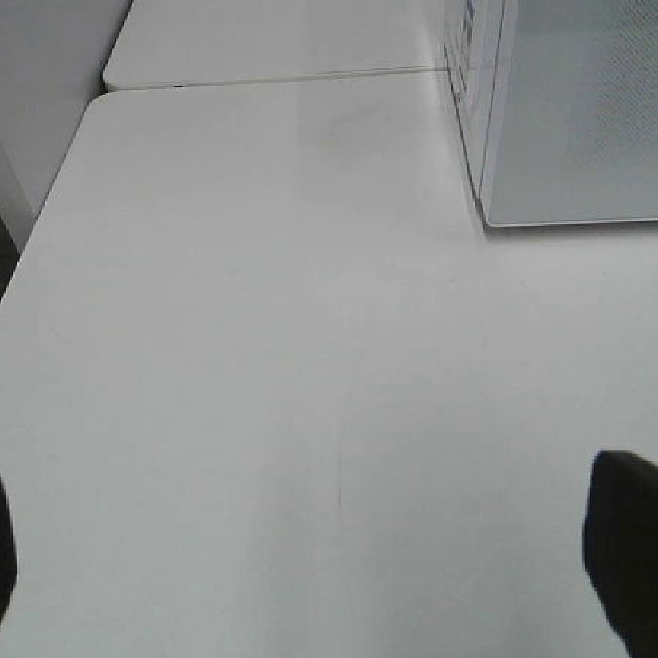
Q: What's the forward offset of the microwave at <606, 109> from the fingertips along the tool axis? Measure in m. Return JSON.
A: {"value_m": 0.361}
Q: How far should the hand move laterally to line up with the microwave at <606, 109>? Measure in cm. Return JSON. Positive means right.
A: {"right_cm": 20.1}
